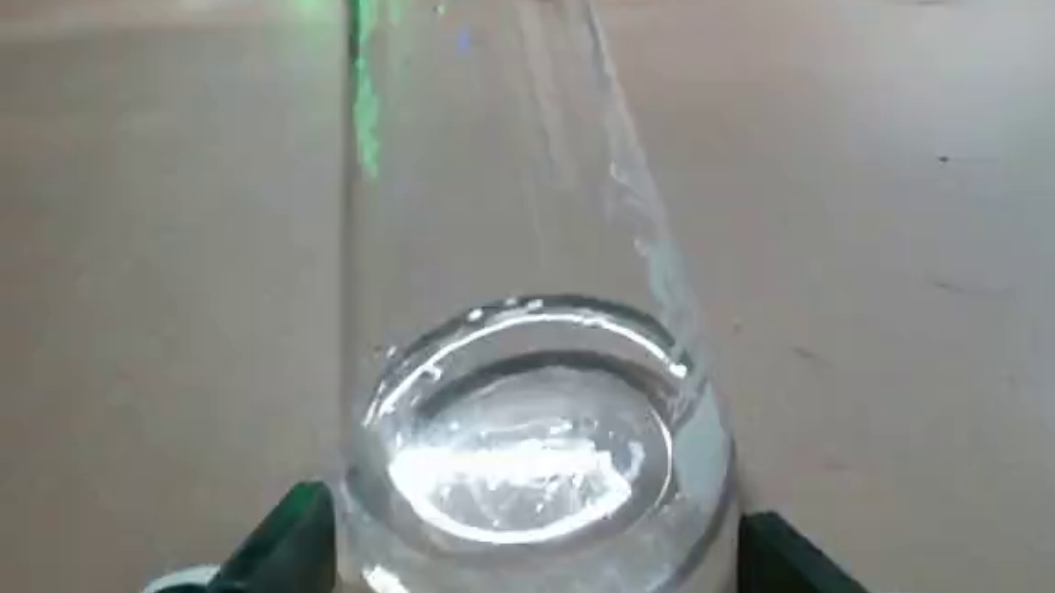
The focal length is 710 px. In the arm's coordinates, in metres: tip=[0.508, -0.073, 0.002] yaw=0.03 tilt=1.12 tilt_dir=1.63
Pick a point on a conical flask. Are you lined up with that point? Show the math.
Conical flask: at (523, 423)
Spot straight below the gripper: (550, 492)
Error right in the picture ≈ -0.006 m
Error up in the picture ≈ 0.012 m
Picture right, in the arm's axes = (cos(yaw), sin(yaw)) = (cos(0.03), sin(0.03)) = (1.000, 0.030)
Picture up, in the arm's axes = (-sin(yaw), cos(yaw)) = (-0.030, 1.000)
Move = error right · picture right + error up · picture up = -0.006 · (1.000, 0.030) + 0.012 · (-0.030, 1.000) = (-0.006, 0.012) m
Target = tip + move = (0.508, -0.073) + (-0.006, 0.012) = (0.502, -0.061) m
Length of the move = √((-0.006)² + 0.012²) = 0.013 m
Lined up (within 0.02 m)? 0.013 < 0.02, so yes
